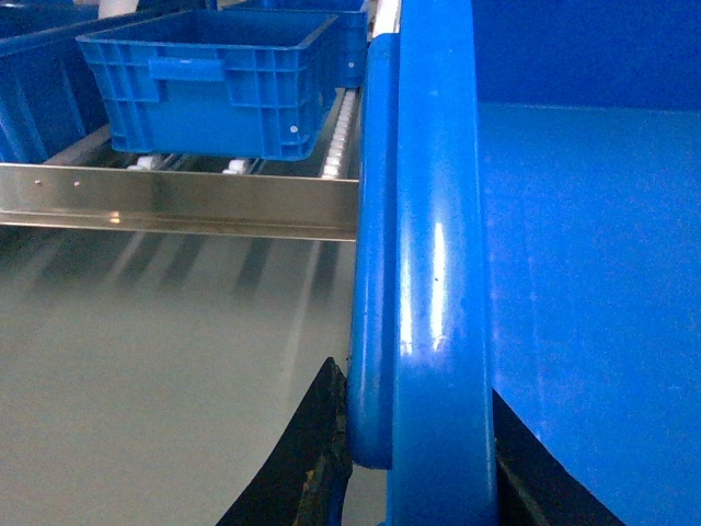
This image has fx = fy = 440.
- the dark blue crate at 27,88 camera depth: 61 cm.
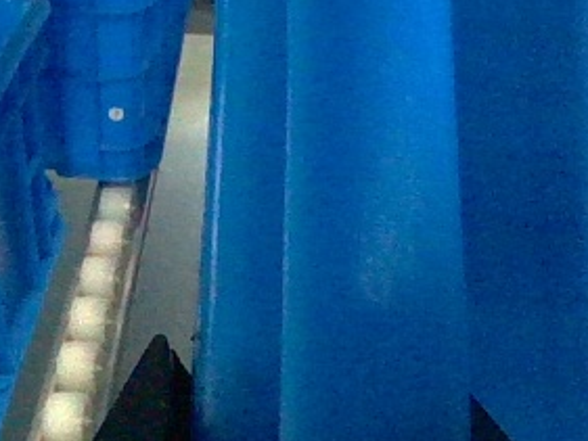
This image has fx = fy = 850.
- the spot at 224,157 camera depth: 10 cm.
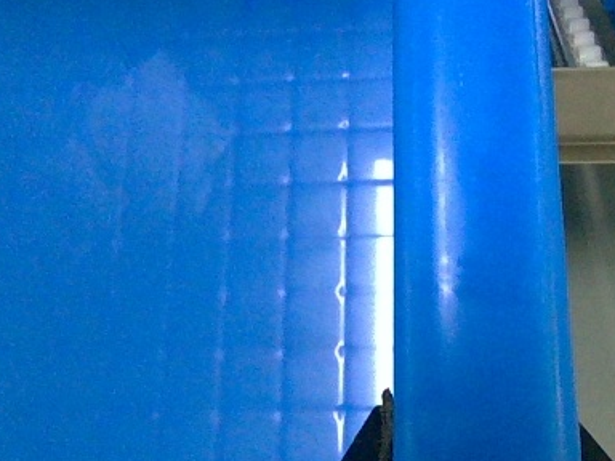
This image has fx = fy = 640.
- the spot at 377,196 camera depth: 24 cm.
